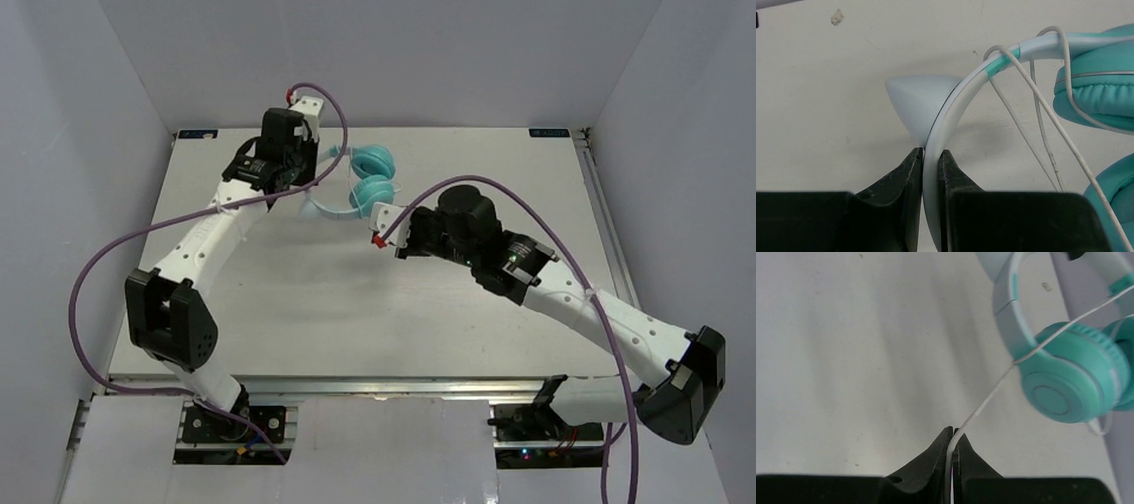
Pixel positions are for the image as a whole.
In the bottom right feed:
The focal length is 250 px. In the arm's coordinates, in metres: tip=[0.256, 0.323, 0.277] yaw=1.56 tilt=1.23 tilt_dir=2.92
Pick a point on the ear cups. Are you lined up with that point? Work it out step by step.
Ear cups: at (1074, 371)
Going straight down, the gripper lands at: (870, 459)
Error right in the image: about 0.103 m
Error up in the image: about 0.058 m
Image right, in the arm's axes = (cos(yaw), sin(yaw)) = (cos(1.56), sin(1.56)) = (0.011, 1.000)
Image up, in the arm's axes = (-sin(yaw), cos(yaw)) = (-1.000, 0.011)
Move = error right * image right + error up * image up = 0.103 * (0.011, 1.000) + 0.058 * (-1.000, 0.011) = (-0.057, 0.104) m
New position = tip + move = (0.256, 0.323) + (-0.057, 0.104) = (0.199, 0.427) m
Distance to move = sqrt((-0.057)^2 + 0.104^2) = 0.119 m
Lined up (within 0.02 m)? 0.119 >= 0.02, so no
